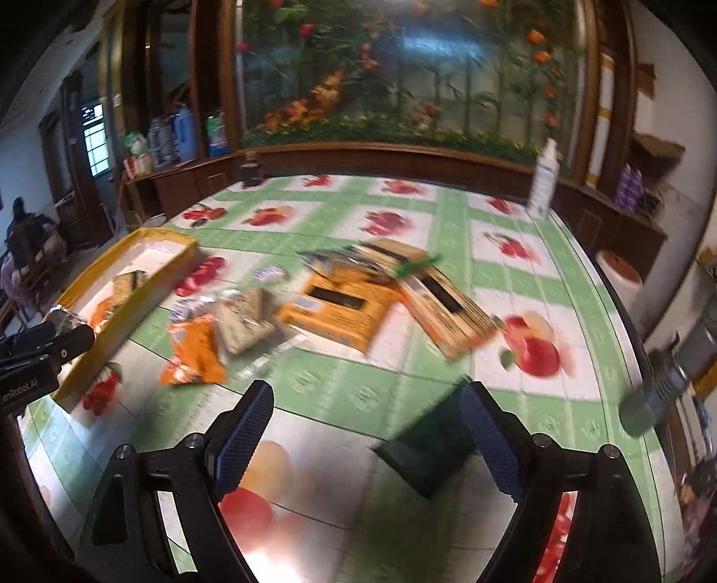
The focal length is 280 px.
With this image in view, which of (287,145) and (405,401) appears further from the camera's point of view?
(287,145)

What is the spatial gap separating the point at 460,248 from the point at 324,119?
1.16 meters

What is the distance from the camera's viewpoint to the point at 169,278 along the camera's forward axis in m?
0.28

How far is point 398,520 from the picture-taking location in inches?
5.15

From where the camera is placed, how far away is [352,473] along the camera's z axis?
0.510 ft

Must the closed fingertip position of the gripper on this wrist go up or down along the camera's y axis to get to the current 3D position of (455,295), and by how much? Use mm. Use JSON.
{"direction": "up", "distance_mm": 50}

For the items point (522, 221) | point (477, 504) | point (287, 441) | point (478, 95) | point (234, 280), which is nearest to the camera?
point (477, 504)

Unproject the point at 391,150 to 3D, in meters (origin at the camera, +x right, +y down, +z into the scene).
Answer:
(0.114, -0.698, 1.068)

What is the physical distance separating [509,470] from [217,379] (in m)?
0.22

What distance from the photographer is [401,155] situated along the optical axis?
1.09 m

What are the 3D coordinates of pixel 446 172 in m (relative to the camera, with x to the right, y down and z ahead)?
(0.359, -0.605, 1.087)

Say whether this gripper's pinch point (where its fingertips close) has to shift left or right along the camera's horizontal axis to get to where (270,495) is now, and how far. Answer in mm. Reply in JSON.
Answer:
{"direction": "left", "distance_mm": 62}

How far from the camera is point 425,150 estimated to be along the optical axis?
1039mm

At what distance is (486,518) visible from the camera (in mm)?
125

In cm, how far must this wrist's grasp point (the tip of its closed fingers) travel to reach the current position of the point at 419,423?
7.5

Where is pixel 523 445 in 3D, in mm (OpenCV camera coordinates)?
(47, 41, 66)

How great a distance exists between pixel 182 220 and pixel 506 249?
0.60 metres

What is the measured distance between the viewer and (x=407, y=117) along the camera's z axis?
103.6 centimetres

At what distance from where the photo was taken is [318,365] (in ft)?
0.72

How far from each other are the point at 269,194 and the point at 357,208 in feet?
0.74

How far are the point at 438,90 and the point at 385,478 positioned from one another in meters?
1.36

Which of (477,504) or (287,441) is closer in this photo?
(477,504)

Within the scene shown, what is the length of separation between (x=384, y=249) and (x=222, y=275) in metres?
0.20

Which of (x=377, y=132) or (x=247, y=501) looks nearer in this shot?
(x=247, y=501)

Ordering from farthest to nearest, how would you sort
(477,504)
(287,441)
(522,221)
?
(522,221) > (287,441) > (477,504)

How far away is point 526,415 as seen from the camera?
17.9 centimetres

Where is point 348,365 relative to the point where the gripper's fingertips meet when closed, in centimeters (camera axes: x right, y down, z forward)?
(-1.5, 0.9, 9.1)
